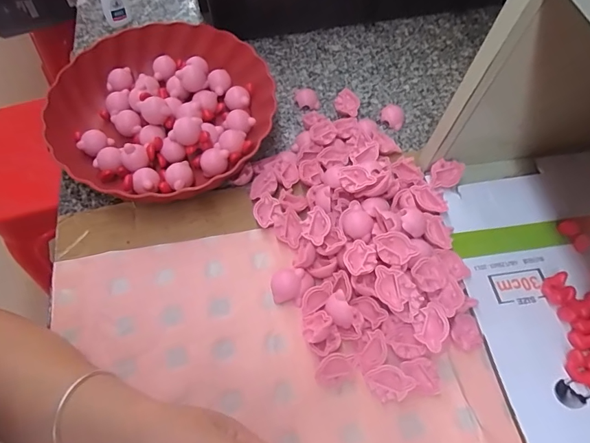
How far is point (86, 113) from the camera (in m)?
0.43
